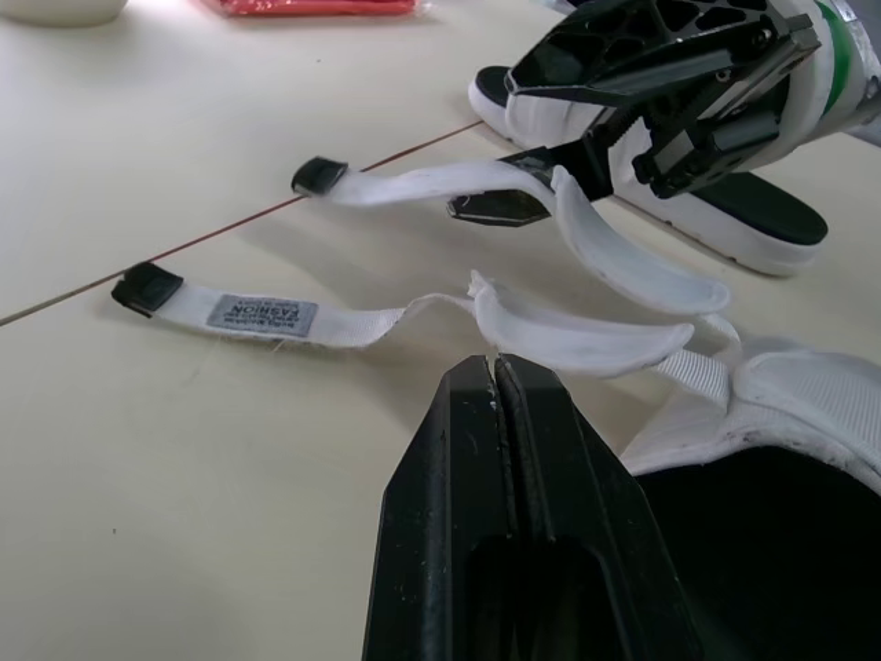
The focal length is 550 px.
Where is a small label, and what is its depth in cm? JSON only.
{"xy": [237, 313], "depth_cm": 19.7}
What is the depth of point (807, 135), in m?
0.185
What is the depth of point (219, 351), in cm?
19.2
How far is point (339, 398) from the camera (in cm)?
18.8
